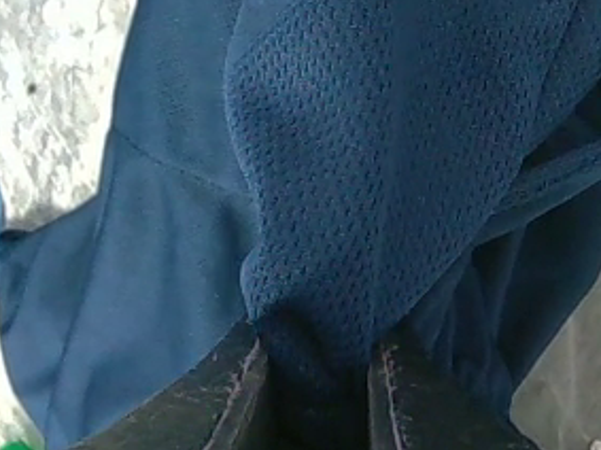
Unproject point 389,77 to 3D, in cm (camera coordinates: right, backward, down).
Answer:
(1.4, -12.5, -2.2)

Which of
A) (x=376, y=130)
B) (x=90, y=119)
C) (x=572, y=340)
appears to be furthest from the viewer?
(x=90, y=119)

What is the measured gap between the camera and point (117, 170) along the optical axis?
0.996 feet

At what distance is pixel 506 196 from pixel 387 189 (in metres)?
0.031

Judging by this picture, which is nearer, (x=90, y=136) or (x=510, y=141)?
(x=510, y=141)

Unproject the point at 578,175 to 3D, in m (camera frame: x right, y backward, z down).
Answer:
(0.053, -0.155, -0.009)

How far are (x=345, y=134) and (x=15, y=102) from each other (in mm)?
257

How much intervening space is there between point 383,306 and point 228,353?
0.027 metres

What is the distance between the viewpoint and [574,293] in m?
0.225

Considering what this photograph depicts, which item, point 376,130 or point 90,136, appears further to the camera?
point 90,136

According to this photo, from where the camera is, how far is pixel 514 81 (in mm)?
135

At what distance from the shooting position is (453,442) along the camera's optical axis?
0.267 ft

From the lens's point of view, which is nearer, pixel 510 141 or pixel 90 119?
pixel 510 141

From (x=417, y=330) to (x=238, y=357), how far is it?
0.104 ft

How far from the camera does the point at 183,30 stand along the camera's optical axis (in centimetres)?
26.1

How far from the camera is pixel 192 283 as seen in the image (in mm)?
296

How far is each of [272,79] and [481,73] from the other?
0.111 ft

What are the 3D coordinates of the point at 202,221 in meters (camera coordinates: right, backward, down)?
(-0.033, -0.286, -0.001)

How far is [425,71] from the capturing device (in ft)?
0.423

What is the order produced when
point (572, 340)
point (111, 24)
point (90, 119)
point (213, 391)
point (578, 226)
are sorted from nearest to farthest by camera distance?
point (213, 391) → point (578, 226) → point (572, 340) → point (111, 24) → point (90, 119)

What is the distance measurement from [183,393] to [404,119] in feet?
0.177

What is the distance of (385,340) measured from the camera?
11.8cm

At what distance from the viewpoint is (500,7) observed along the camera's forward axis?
136mm
